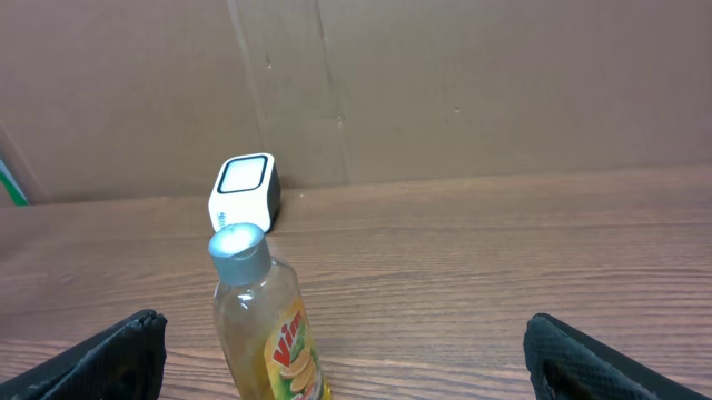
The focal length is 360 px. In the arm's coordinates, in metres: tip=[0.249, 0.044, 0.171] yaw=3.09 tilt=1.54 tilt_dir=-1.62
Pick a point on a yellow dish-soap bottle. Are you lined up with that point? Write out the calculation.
Yellow dish-soap bottle: pixel (260, 316)
Where the gripper would land, going straight down: below the picture
Offset right in the picture ≈ -0.067 m
Offset up in the picture ≈ 0.090 m
Picture right, in the arm's axes = (cos(yaw), sin(yaw)) = (cos(3.09), sin(3.09)) = (-0.999, 0.052)
Picture up, in the arm's axes = (-sin(yaw), cos(yaw)) = (-0.052, -0.999)
Move = offset right * picture right + offset up * picture up = -0.067 * (-0.999, 0.052) + 0.090 * (-0.052, -0.999) = (0.062, -0.093) m
New position = tip + move = (0.249, 0.044) + (0.062, -0.093) = (0.311, -0.049) m
Distance to move = sqrt(0.062^2 + (-0.093)^2) = 0.112 m
Lined up (within 0.02 m)? 0.112 >= 0.02, so no
